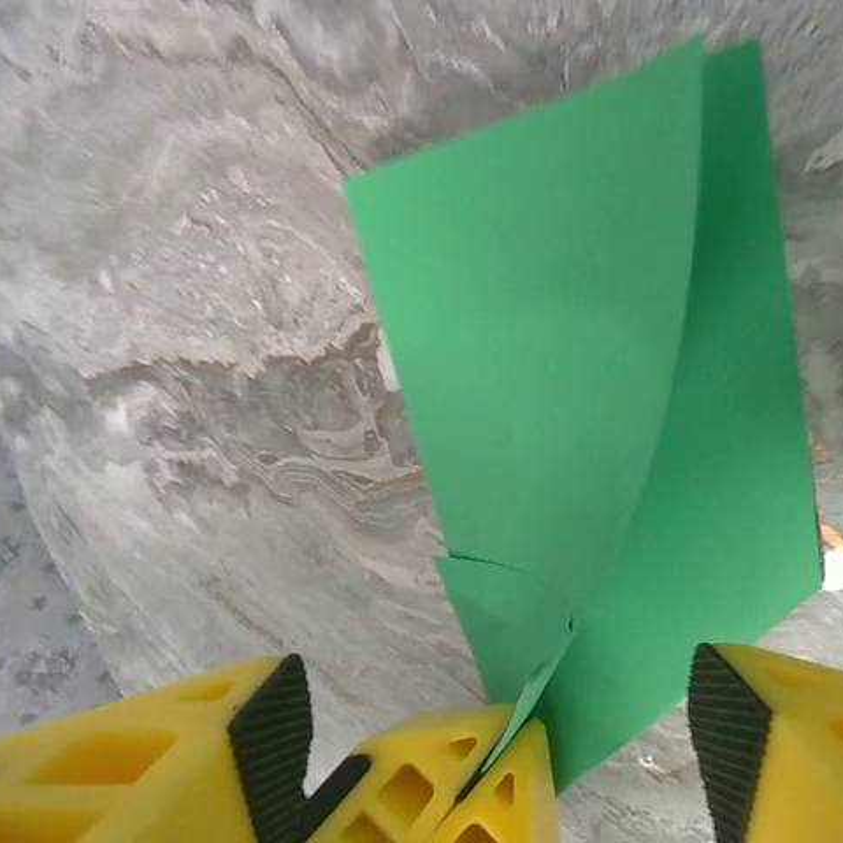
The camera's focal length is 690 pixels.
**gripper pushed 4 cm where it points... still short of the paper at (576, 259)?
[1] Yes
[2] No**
[1] Yes

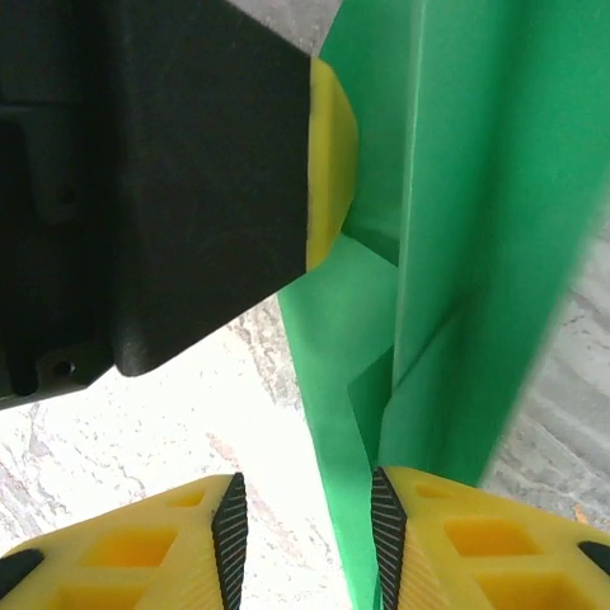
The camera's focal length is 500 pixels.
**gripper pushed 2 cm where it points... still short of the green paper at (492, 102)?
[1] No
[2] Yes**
[2] Yes

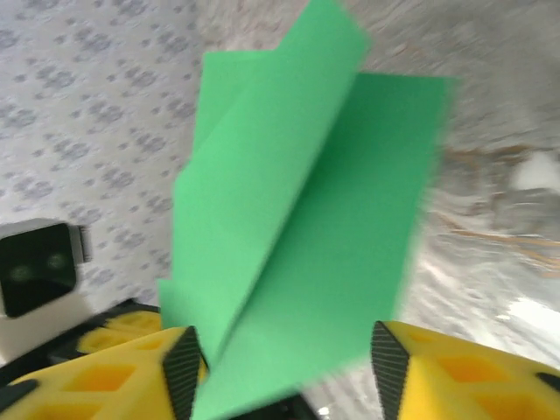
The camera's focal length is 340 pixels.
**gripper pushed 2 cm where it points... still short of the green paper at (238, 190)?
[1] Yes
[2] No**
[1] Yes

